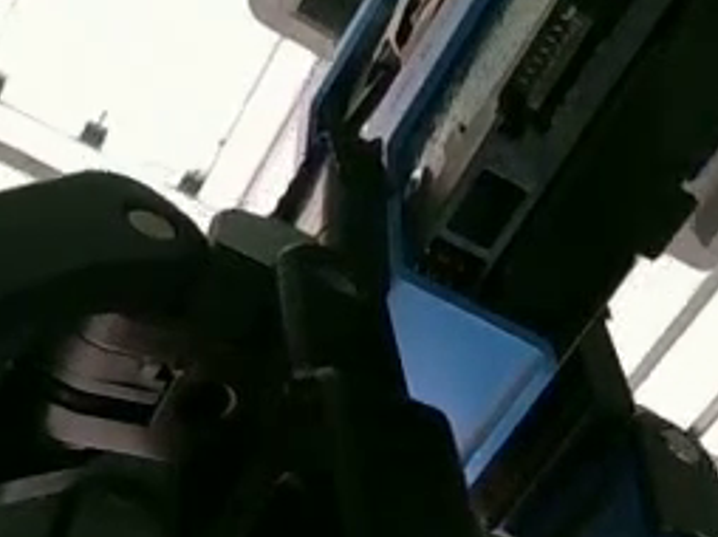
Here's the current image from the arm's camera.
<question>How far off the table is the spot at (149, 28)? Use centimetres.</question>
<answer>about 0.0 centimeters</answer>
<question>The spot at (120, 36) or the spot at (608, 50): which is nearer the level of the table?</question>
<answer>the spot at (120, 36)</answer>
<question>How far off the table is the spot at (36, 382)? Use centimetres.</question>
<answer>about 31.0 centimeters</answer>
